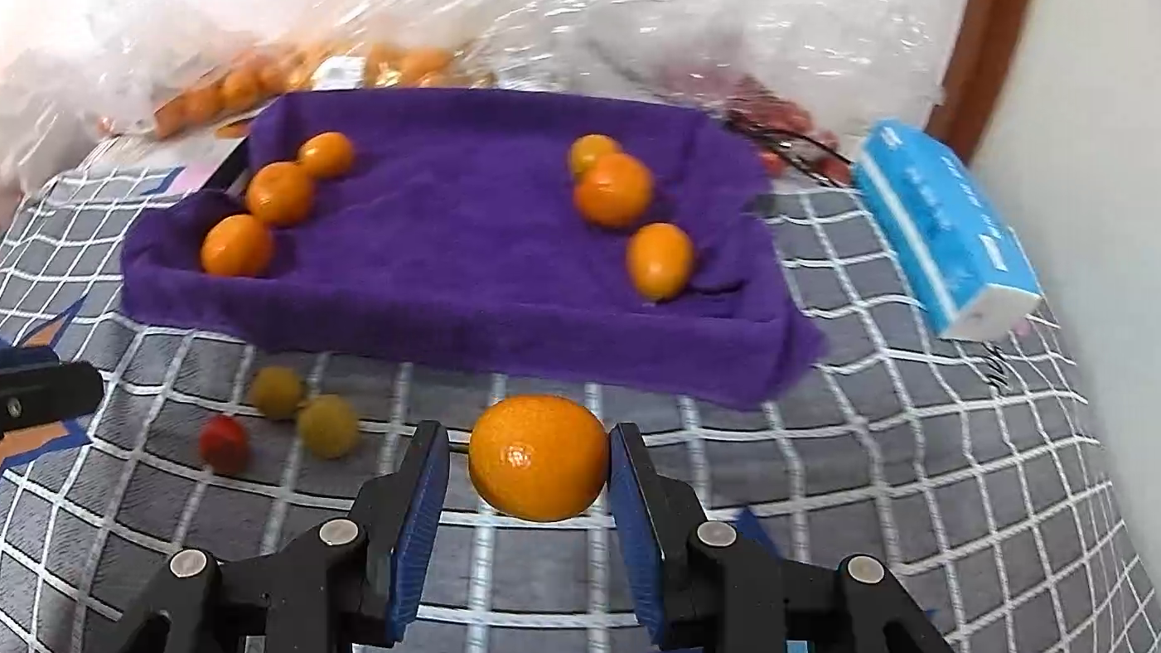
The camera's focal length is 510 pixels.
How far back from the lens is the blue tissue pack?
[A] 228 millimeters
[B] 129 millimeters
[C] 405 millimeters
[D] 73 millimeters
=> [A] 228 millimeters
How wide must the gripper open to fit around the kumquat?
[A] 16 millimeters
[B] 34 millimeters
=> [B] 34 millimeters
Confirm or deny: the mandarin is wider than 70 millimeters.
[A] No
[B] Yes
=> [A] No
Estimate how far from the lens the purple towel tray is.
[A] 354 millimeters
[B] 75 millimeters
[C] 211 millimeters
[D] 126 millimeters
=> [C] 211 millimeters
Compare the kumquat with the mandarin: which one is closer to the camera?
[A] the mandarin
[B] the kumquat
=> [A] the mandarin
